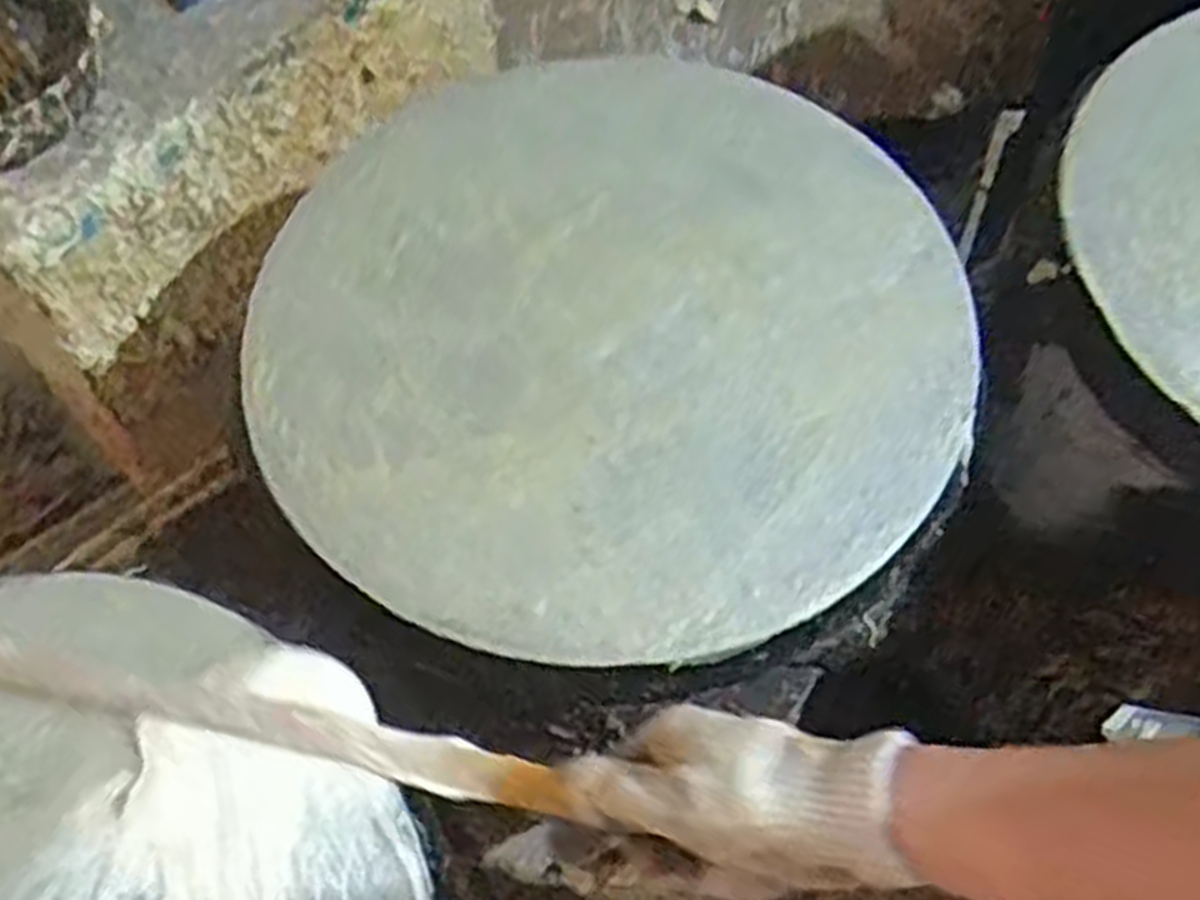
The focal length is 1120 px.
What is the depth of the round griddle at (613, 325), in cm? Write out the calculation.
Opposite edges: (241, 363), (981, 363)
Actual span ≈ 39.5 cm
Apparent span = 981 − 241 = 740 px
Distance = focal length × actual span ÷ apparent span = 1120 × 39.5 ÷ 740 = 59.8 cm
